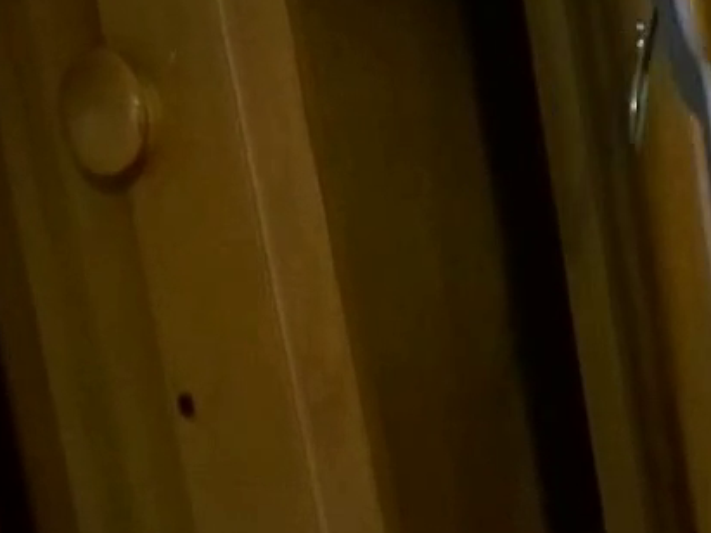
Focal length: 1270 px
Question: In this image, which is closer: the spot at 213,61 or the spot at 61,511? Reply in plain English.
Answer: The spot at 213,61, by the look of it.

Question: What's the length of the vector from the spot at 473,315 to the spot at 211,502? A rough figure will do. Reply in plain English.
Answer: It comes to 26 centimetres.

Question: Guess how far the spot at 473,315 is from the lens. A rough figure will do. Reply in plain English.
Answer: Approximately 73 centimetres.

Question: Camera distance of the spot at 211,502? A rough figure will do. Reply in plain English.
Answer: The spot at 211,502 sits about 51 centimetres away.

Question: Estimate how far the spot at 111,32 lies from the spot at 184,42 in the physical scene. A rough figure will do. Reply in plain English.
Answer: approx 4 centimetres

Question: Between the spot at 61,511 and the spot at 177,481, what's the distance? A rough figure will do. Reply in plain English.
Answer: Around 36 centimetres, point to point.

